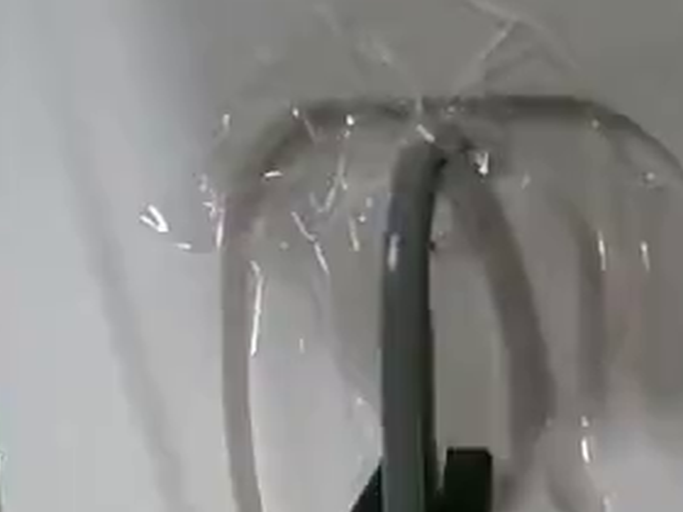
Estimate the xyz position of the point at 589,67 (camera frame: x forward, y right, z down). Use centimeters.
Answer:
(15.9, 4.3, -3.3)

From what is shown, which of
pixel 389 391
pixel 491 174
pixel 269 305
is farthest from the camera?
pixel 269 305

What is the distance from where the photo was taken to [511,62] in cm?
16.4

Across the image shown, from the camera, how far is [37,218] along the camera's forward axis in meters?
0.20

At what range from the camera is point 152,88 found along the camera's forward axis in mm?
190

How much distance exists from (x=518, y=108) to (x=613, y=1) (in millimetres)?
25

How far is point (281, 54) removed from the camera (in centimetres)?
18.0

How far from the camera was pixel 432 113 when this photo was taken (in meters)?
0.17

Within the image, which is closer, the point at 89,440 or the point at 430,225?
the point at 430,225

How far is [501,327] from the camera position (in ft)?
0.57

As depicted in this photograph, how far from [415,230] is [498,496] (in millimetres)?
57

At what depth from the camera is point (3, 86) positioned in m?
0.20

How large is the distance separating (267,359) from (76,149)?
0.186 feet

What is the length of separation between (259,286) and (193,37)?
0.164 ft

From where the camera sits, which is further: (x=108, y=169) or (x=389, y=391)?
(x=108, y=169)

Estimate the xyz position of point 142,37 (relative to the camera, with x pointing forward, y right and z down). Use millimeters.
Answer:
(188, -38, -43)

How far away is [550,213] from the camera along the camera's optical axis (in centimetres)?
16.6

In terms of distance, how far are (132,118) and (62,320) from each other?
0.05 meters

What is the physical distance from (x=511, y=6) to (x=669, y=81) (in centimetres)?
3.1

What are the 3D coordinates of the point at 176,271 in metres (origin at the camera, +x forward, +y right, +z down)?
(0.196, -0.032, 0.003)

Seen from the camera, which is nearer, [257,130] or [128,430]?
[257,130]

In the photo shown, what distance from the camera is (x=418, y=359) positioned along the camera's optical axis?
14.9 cm

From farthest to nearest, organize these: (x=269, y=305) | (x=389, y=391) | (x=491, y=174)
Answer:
(x=269, y=305), (x=491, y=174), (x=389, y=391)
